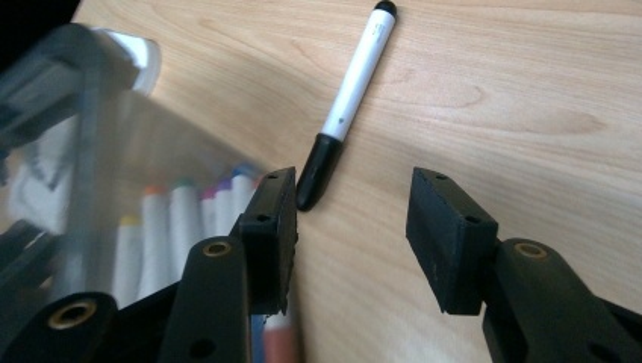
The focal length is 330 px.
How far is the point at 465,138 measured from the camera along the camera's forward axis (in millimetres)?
168

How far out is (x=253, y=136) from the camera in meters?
0.238

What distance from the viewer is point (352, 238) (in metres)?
0.186

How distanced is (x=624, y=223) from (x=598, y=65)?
7.1 centimetres

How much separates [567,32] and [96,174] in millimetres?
205

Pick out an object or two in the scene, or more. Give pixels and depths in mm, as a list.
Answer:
- black-capped marker (344,103): 190 mm

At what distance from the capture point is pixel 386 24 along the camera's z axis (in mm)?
191

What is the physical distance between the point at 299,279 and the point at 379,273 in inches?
1.97

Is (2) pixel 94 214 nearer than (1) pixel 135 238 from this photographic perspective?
Yes

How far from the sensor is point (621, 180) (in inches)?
5.33

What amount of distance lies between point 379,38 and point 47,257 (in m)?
0.290

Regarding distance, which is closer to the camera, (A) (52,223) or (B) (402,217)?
(B) (402,217)

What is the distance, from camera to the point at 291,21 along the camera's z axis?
245 millimetres

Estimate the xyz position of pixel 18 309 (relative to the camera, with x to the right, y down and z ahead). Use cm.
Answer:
(-21.9, 9.3, 23.8)

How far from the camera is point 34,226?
260 millimetres

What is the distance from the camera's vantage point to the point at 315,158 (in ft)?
0.624

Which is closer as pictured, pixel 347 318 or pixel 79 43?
pixel 79 43

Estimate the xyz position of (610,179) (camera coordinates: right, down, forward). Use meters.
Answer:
(0.122, -0.001, 0.137)
